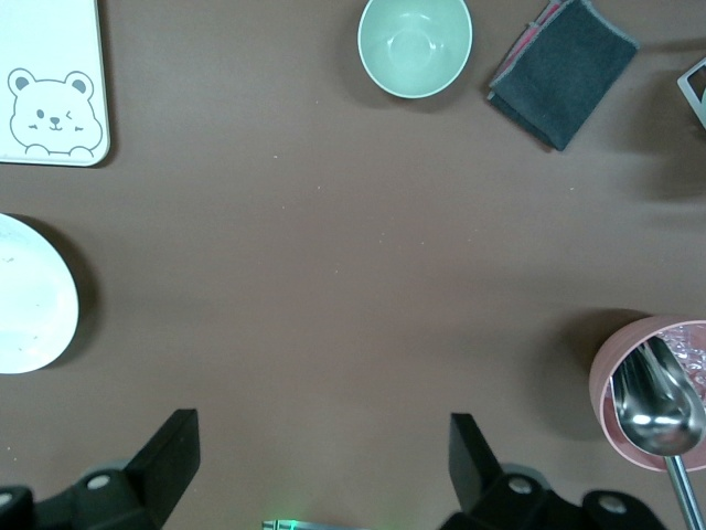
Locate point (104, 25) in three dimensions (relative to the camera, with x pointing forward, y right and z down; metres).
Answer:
(0.502, -0.299, -0.286)

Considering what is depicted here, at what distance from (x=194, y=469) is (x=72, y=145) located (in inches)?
21.12

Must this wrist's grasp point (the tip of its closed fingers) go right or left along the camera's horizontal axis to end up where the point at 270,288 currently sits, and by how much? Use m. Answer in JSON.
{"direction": "left", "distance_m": 0.103}

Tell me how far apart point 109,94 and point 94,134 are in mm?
53

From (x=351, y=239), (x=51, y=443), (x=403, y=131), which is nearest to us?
(x=403, y=131)

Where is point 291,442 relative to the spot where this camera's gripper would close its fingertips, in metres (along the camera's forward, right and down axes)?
(0.466, -0.084, 0.199)

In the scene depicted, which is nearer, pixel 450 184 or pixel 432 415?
pixel 450 184

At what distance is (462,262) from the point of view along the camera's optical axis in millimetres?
557

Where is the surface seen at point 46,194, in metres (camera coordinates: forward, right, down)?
(0.551, -0.403, -0.094)

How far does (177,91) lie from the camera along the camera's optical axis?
516 millimetres

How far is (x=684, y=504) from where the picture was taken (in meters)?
0.51

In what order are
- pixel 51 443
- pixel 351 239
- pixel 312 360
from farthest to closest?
pixel 51 443
pixel 312 360
pixel 351 239

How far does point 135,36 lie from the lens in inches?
19.82

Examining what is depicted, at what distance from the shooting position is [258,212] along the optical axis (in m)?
0.55

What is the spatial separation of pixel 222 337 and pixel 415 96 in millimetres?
401

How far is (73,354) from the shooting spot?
1.990ft

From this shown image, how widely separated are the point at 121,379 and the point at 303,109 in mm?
458

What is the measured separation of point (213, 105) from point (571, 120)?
1.408 feet

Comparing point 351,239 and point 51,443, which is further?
point 51,443

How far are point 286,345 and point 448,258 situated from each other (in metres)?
0.25

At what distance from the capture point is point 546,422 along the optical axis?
60.9cm

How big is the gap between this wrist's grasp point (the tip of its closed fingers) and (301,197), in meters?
0.41

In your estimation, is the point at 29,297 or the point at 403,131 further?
the point at 29,297

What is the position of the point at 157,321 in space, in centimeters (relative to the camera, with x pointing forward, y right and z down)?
(59.0, -27.6, 7.6)

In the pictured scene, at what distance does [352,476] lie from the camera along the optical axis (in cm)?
64.0

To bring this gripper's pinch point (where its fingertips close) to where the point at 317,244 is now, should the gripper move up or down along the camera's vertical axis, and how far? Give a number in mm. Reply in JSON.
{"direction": "up", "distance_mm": 89}

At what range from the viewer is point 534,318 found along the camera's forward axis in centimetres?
57.3
